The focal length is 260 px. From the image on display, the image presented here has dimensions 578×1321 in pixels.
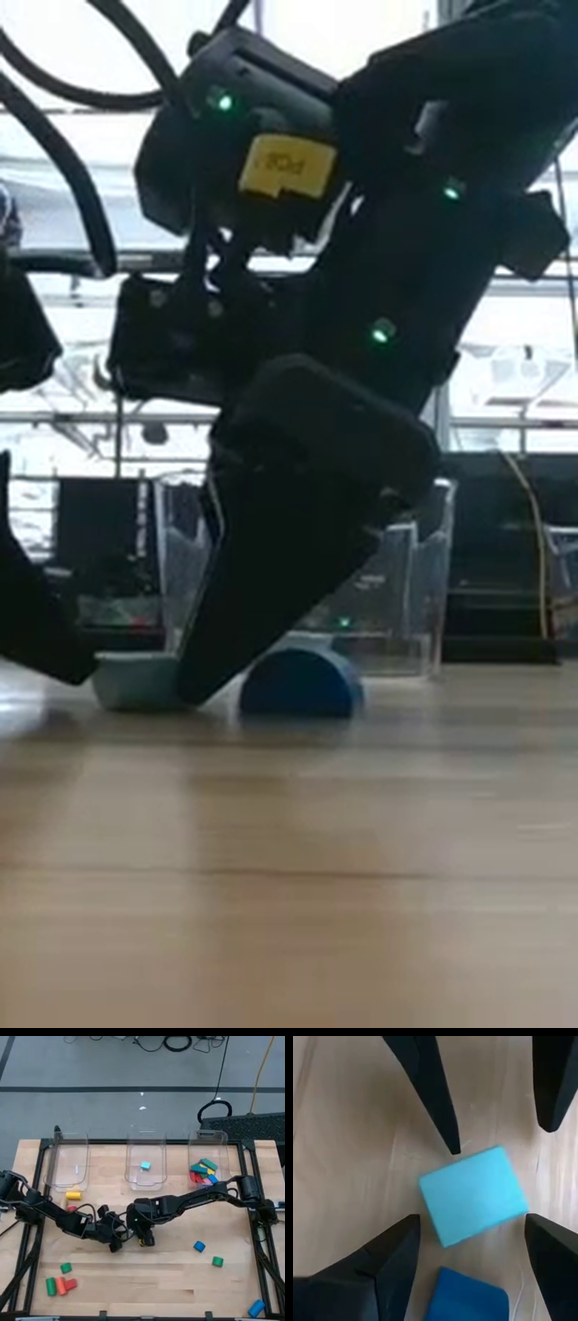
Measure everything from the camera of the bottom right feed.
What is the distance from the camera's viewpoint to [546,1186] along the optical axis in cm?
11.5

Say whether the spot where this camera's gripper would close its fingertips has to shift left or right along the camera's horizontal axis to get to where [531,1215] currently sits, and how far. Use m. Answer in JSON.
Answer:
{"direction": "right", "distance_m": 0.022}

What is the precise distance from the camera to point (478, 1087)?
0.123 metres

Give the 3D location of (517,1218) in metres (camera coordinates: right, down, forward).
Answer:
(0.037, 0.018, 0.114)

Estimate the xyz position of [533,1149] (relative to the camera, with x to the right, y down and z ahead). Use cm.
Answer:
(4.6, -1.3, 11.7)

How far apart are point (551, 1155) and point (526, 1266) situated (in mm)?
52

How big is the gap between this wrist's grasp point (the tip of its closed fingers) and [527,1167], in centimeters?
3.6

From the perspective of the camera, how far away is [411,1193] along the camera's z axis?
118mm

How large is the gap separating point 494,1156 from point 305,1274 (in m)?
0.097

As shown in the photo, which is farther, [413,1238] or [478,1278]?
[478,1278]

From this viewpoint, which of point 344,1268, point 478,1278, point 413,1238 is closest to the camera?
point 344,1268

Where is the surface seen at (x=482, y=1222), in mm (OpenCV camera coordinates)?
(19, 17, 100)

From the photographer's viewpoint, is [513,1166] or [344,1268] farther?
[513,1166]

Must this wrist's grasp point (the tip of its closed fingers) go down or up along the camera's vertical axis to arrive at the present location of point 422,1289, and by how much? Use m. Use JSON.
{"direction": "down", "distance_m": 0.029}

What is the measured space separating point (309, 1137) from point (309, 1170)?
1.6 cm

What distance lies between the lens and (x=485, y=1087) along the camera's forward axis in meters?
0.123

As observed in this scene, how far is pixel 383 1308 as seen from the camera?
64 millimetres

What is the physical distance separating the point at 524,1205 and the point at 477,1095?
0.187 ft

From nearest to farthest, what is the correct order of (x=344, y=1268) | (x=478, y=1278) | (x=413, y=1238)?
1. (x=344, y=1268)
2. (x=413, y=1238)
3. (x=478, y=1278)

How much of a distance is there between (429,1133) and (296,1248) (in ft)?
0.260

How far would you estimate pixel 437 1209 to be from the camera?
0.101 m

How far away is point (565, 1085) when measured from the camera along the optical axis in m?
0.091

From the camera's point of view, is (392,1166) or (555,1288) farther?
(392,1166)

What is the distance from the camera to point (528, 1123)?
0.119 meters

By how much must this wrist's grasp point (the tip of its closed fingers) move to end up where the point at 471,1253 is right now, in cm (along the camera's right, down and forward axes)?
(-0.1, 1.4, 0.5)

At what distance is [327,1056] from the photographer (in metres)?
0.129
